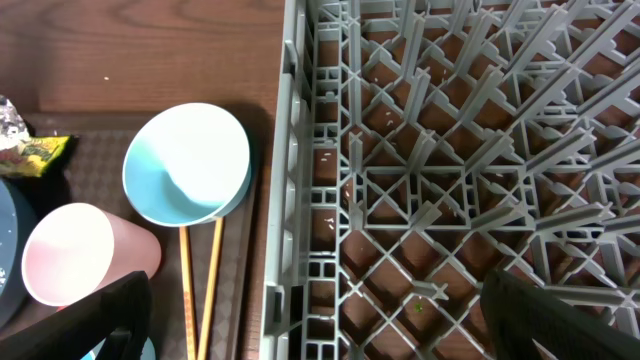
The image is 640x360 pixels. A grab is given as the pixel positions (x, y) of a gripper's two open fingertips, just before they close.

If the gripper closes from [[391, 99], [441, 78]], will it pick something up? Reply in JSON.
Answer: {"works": true}

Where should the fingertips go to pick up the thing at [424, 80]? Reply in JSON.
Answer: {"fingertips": [[400, 83], [436, 99]]}

